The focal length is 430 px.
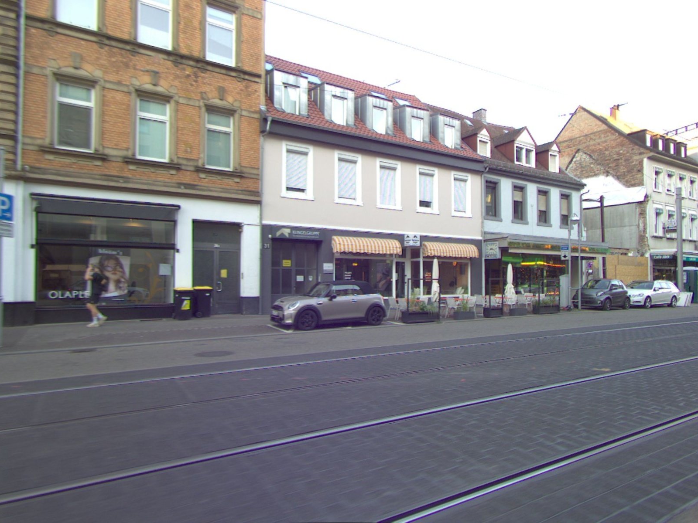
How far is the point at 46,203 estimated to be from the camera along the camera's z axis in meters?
12.8

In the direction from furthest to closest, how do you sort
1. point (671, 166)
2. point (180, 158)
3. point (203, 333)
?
point (671, 166), point (180, 158), point (203, 333)

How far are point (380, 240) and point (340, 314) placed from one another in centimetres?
618

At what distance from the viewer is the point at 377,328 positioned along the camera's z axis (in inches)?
471

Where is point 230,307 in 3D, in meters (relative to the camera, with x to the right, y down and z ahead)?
(-4.52, 1.66, 16.31)

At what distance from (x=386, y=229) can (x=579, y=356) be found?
13024mm

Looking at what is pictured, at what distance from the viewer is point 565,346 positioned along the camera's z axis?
833 centimetres

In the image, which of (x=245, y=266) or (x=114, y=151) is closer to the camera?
(x=114, y=151)

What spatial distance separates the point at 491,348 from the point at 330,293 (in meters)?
6.44

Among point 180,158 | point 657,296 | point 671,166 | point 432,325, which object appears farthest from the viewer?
point 671,166

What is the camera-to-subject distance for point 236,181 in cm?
1616

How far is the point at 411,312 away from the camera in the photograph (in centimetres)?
1508

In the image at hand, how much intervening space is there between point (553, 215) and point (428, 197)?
32.9ft

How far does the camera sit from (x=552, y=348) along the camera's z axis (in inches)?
321

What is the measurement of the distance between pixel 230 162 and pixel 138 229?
16.4 ft

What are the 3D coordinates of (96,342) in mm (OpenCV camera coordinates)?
(-5856, 1809, 9863)

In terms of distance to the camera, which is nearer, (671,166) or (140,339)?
(140,339)

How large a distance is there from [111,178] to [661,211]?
38.0m

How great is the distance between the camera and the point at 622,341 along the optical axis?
29.7ft

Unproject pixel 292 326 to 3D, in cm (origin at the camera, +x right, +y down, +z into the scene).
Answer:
(-166, 186, 1267)

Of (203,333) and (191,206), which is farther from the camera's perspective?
(191,206)

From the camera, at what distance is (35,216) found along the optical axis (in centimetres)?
1333

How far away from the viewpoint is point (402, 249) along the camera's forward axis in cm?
2189
